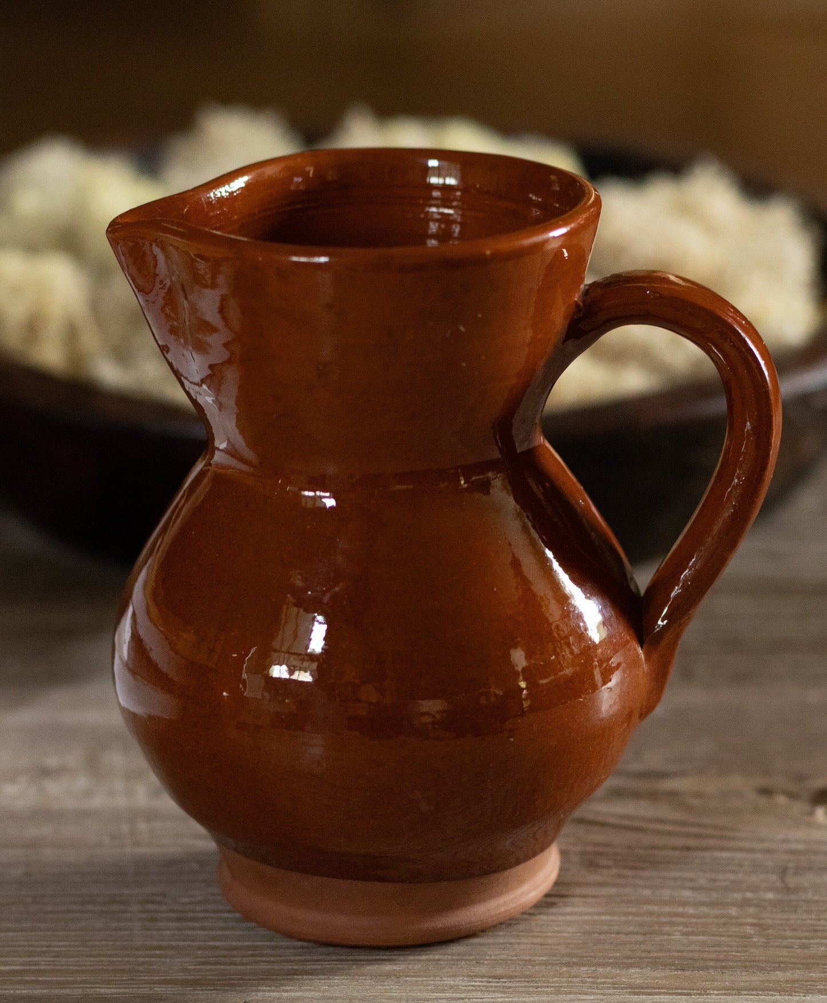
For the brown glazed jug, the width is 13.6 centimetres.
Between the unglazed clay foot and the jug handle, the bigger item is the jug handle.
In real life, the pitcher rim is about 11.0 centimetres long.
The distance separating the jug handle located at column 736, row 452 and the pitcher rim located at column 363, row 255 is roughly 11.1 centimetres.
